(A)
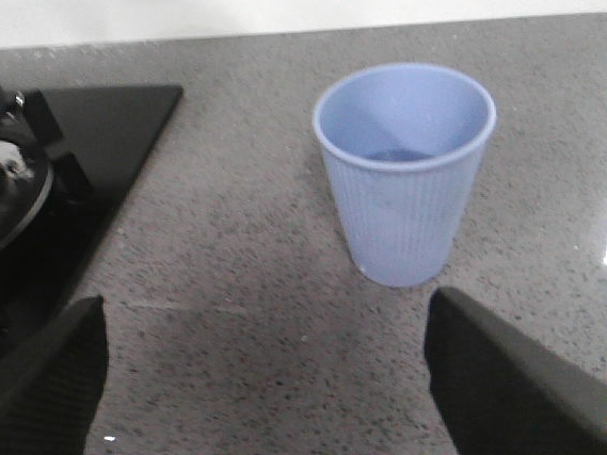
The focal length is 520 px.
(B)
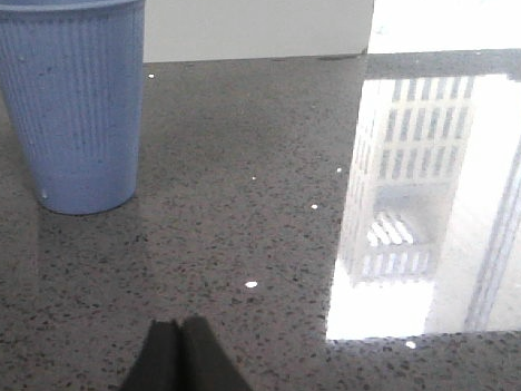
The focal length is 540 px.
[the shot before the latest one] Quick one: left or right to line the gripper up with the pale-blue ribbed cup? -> right
